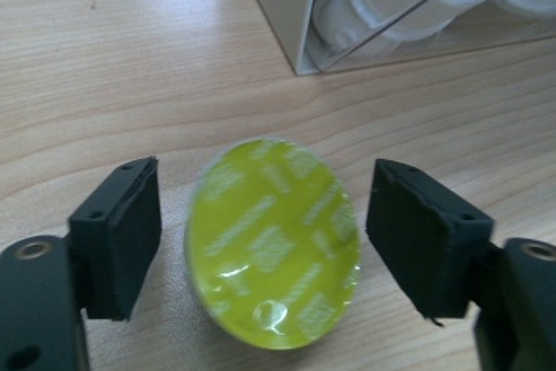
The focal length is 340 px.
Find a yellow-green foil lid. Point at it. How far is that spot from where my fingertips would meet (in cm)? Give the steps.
Where the fingertips would meet: at (258, 172), depth ≈ 10.8 cm
Yellow-green foil lid: at (272, 241), depth ≈ 8.6 cm
Ahead = object depth − fingertip depth = 8.6 − 10.8 = -2.2 cm
Right of the fingertips ≈ 0.3 cm
Down from the fingertips ≈ 1.8 cm
Total distance = √(ahead² + right² + down²) = √((-2.2)² + 0.3² + 1.8²) = 2.9 cm
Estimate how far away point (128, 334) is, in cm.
10.4
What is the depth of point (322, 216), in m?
0.087
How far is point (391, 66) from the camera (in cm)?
17.3
